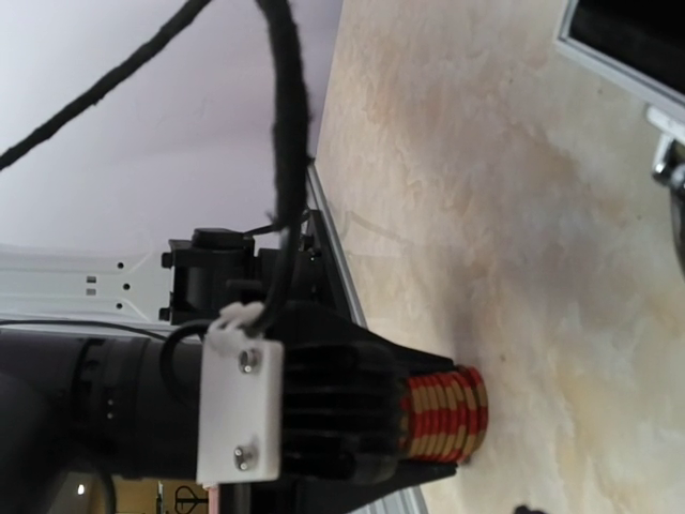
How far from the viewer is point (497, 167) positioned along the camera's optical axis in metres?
0.225

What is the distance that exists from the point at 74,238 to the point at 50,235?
0.034 m

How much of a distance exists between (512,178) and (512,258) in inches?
1.28

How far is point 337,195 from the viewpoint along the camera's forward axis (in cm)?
51.6

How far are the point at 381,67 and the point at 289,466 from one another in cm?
33.6

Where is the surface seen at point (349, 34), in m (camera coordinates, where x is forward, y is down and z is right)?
(0.513, -0.218, 0.012)

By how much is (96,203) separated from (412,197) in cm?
52.4

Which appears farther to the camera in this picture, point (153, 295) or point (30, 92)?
point (30, 92)

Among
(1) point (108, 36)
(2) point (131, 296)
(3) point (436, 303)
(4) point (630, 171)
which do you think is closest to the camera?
(4) point (630, 171)

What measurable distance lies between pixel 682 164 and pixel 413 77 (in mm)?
252

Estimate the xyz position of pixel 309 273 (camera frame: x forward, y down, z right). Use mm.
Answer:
(504, 15, -25)

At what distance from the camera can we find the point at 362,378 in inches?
5.06

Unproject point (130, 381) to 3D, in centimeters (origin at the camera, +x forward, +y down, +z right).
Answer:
(19.2, 4.6, -7.6)

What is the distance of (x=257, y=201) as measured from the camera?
0.738 metres

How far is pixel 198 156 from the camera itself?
0.675m

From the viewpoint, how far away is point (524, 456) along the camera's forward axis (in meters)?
0.188

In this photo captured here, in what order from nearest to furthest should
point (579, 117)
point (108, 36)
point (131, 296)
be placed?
point (579, 117) < point (131, 296) < point (108, 36)

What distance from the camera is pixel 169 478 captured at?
195mm

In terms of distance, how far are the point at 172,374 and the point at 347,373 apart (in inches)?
3.65

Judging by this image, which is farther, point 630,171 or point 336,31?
point 336,31

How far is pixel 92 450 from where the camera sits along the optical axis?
0.185m

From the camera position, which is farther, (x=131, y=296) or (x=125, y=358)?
(x=131, y=296)

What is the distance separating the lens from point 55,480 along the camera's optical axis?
0.152m
